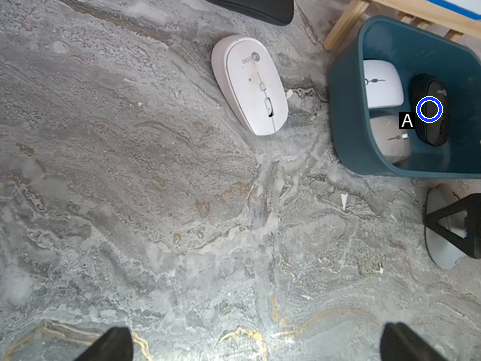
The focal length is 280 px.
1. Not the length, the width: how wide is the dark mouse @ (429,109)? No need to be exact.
Close to 5 centimetres.
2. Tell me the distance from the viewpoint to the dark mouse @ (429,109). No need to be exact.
Close to 37 centimetres.
